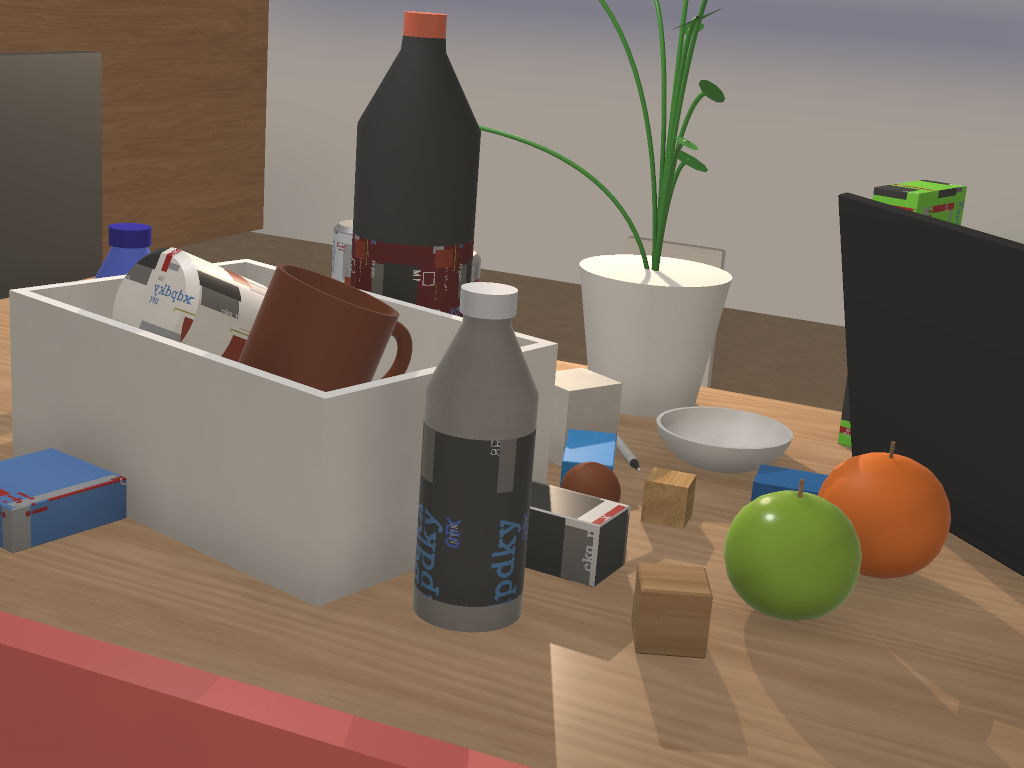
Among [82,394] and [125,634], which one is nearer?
[125,634]

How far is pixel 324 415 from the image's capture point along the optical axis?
2.496 ft

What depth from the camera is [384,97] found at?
0.994 metres

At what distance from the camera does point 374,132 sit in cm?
99.0

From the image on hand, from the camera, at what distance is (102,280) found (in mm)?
984

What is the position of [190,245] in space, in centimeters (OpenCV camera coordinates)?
(-135.5, -58.4, 605.6)

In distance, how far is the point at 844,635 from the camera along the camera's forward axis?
0.806 metres

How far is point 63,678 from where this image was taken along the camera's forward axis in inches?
19.85

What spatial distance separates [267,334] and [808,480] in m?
0.390

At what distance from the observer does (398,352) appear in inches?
36.32

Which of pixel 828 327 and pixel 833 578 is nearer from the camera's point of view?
pixel 833 578

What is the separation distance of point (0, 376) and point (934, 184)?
29.97 inches

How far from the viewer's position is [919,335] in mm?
951

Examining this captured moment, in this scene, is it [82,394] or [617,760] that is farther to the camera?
[82,394]

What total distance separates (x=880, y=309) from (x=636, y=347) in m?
0.229

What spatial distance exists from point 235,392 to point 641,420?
45.0 cm

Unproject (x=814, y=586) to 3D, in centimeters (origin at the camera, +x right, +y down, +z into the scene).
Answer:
(16.5, 11.1, 78.5)
